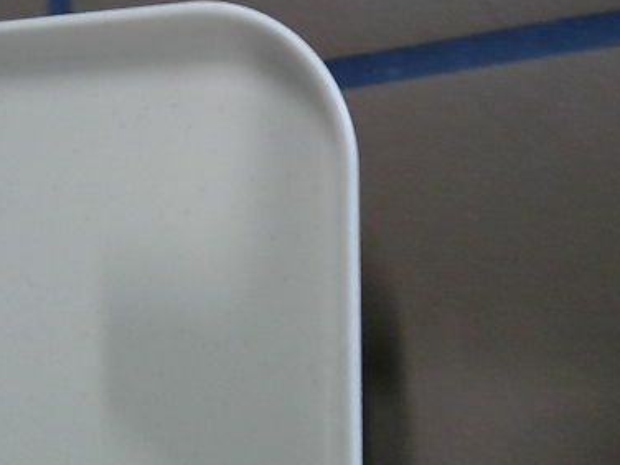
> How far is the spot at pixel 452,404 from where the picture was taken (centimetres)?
Looks like 22.5 centimetres.
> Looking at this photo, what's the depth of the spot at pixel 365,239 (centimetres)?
23.1 centimetres or so.
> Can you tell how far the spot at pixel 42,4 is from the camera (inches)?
10.3 inches or so.
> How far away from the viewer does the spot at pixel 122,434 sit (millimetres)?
It's about 200 millimetres away.
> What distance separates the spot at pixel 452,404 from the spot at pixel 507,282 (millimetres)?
Approximately 38 millimetres.
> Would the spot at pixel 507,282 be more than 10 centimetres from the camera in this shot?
yes
